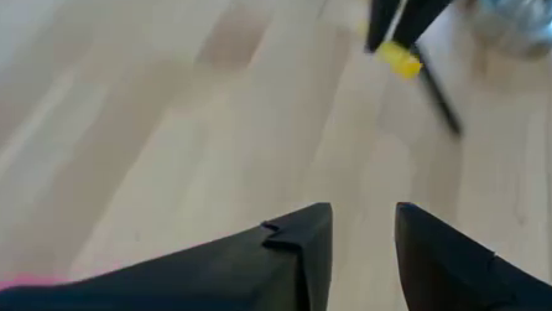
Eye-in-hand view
Question: What's the depth of the spot at pixel 267,146 in this frame?
[A] 368 mm [B] 255 mm
Answer: A

Question: What's the distance from my viewpoint to the spot at pixel 277,41?
[A] 427 mm [B] 1318 mm [C] 751 mm
Answer: A

Question: Determine whether the spot at pixel 452,176 or the spot at pixel 191,240 is closer to the camera.
[A] the spot at pixel 191,240 [B] the spot at pixel 452,176
Answer: A

Question: Distance between the spot at pixel 277,41 and the spot at pixel 452,176 please
[A] 42 mm [B] 228 mm [C] 130 mm [D] 74 mm
Answer: B

Question: Depth difference? the spot at pixel 86,98 vs. the spot at pixel 439,265.
[A] 293 mm [B] 474 mm [C] 182 mm [D] 112 mm
Answer: A

Question: What's the length of the vector from the spot at pixel 191,240 to the spot at pixel 267,146?
[A] 68 mm [B] 106 mm
Answer: B

Question: what is distance between the spot at pixel 86,98 and the spot at pixel 439,265
[A] 360 mm [B] 704 mm
Answer: A

